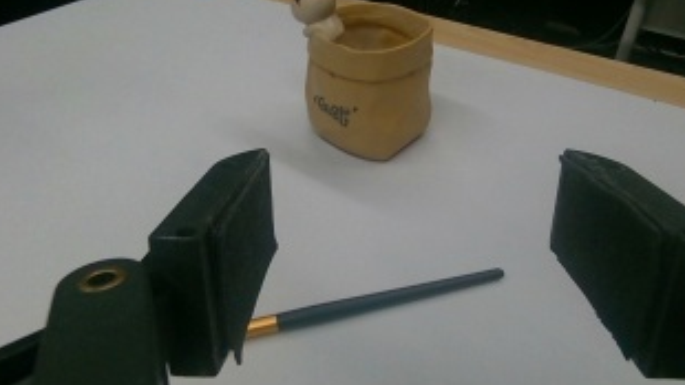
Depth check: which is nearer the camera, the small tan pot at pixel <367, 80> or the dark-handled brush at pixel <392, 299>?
dark-handled brush
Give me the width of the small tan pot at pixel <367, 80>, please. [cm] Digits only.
7.5
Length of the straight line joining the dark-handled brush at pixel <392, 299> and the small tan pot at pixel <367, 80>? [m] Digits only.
0.121
